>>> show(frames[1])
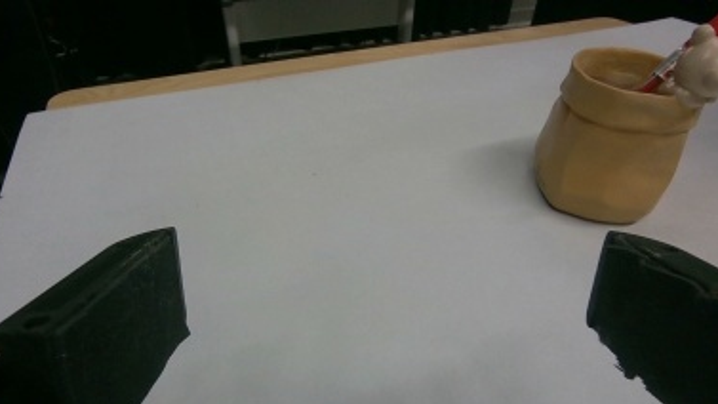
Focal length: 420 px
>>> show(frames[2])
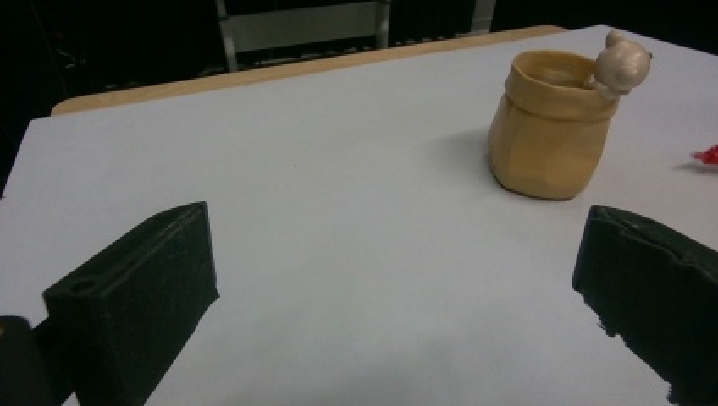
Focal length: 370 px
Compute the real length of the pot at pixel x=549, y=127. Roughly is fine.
roughly 0.11 meters
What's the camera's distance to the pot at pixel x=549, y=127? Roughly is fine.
roughly 0.23 meters
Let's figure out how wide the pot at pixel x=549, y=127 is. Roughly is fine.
roughly 0.07 meters
